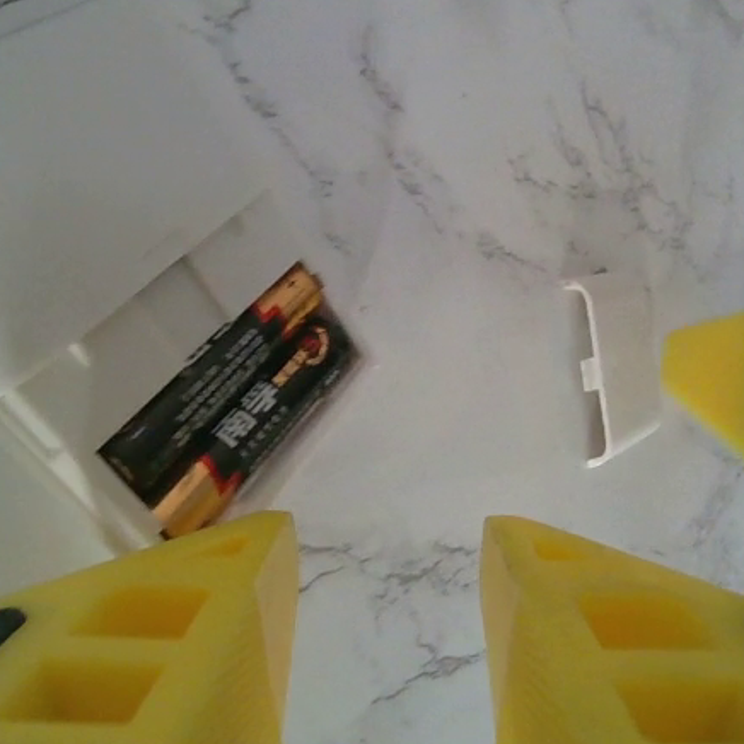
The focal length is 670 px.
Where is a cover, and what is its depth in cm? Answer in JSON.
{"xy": [610, 369], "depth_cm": 19.5}
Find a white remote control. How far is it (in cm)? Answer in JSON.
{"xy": [29, 190], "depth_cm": 7.7}
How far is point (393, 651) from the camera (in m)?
0.136
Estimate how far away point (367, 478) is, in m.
0.135
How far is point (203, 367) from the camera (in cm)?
9.6
